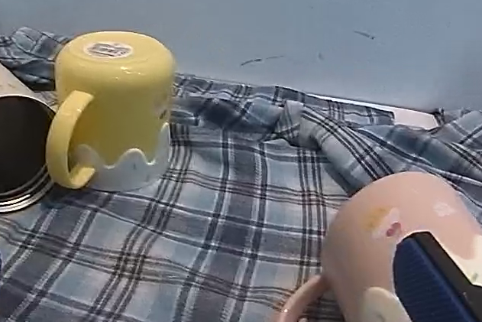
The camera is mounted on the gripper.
Turned a quarter turn clockwise, would the yellow mug @ (108, 141) sit above the pink mug @ (396, 206) in the picture? Answer in JSON.
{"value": "yes"}
Reading across the image the way English is read, which one comes later, the yellow mug @ (108, 141) or the pink mug @ (396, 206)? Answer in JSON.
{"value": "the pink mug"}
If this picture were rotated 90 degrees clockwise, which of the pink mug @ (396, 206) or the yellow mug @ (108, 141) would be further left? Answer in JSON.
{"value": "the pink mug"}
